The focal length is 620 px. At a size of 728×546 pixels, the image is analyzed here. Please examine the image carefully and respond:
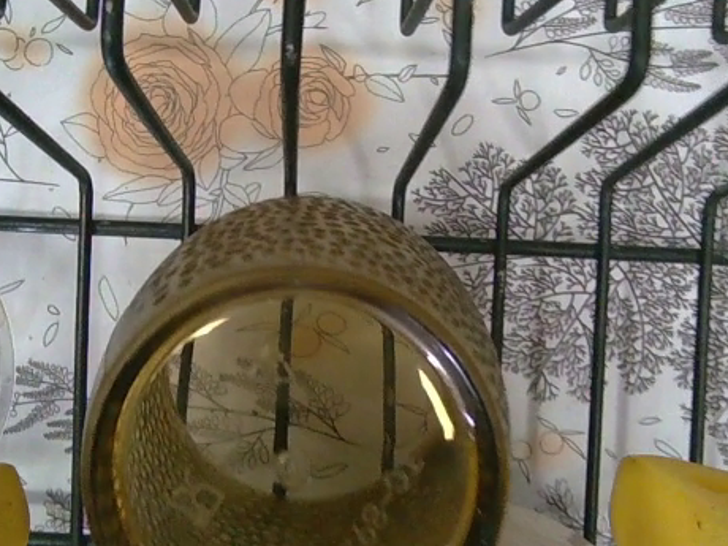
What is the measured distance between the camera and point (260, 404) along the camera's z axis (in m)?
0.17

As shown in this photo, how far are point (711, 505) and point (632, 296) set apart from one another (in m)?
0.11

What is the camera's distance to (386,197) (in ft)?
0.58

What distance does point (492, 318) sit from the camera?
17.5 cm

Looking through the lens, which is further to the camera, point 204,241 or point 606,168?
point 606,168

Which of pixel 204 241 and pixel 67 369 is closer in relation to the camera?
pixel 204 241

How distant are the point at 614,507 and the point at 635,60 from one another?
68mm

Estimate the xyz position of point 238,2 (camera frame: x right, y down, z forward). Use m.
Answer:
(-0.036, -0.077, 0.171)

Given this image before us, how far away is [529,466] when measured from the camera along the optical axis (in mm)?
182

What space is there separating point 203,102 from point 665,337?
148 millimetres

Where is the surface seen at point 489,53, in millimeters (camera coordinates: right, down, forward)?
(35, -63, 177)

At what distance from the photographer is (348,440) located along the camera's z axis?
0.583ft

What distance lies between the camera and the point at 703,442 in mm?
181

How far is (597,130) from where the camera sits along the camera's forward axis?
0.18 m

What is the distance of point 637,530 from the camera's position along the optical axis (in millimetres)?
93

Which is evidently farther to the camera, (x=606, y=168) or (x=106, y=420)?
(x=606, y=168)

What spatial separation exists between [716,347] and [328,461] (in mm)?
115

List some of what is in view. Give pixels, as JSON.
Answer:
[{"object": "prongs", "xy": [293, 34]}]
